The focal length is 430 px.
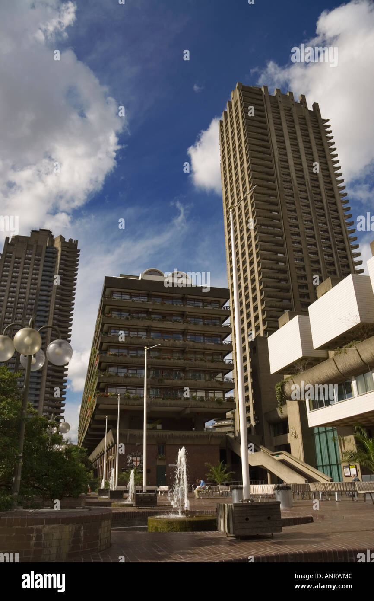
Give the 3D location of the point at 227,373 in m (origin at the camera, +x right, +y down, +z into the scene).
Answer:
(5.31, 9.57, 56.88)

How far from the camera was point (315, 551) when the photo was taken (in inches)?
281

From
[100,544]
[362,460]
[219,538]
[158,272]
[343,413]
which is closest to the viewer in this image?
[100,544]

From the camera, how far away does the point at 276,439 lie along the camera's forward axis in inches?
2384

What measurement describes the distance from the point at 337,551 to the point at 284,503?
11651mm

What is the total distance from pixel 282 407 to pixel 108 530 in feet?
160

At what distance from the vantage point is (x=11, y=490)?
9.40 meters

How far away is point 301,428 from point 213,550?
139ft

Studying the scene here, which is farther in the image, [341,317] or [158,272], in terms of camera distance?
[158,272]

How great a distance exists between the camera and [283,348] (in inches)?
2039

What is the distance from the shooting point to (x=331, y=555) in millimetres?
7109

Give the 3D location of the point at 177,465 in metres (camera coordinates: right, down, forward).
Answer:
(-1.05, 18.64, 48.81)

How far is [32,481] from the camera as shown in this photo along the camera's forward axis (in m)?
9.95

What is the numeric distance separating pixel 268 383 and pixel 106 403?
28.6 m

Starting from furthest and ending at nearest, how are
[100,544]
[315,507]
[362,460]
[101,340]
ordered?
[101,340] > [362,460] > [315,507] > [100,544]

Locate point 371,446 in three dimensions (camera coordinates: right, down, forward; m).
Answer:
(11.43, 9.05, 26.78)

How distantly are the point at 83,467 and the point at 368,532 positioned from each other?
21.6ft

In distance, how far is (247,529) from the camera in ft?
28.3

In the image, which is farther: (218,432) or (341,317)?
(218,432)

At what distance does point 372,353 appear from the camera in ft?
106

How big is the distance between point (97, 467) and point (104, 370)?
1083 inches

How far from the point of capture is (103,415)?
5512cm
